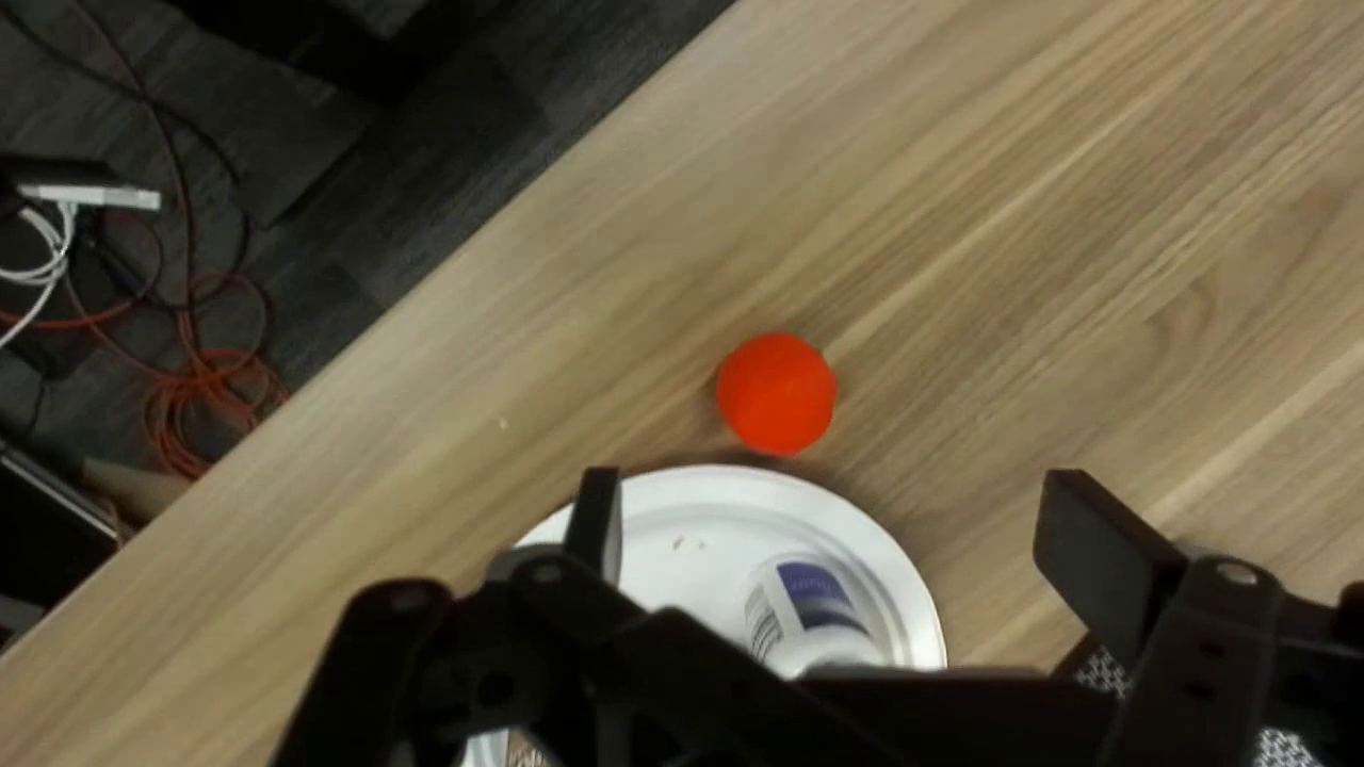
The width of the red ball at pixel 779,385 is 42 millimetres.
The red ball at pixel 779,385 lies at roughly 275 millimetres from the camera.
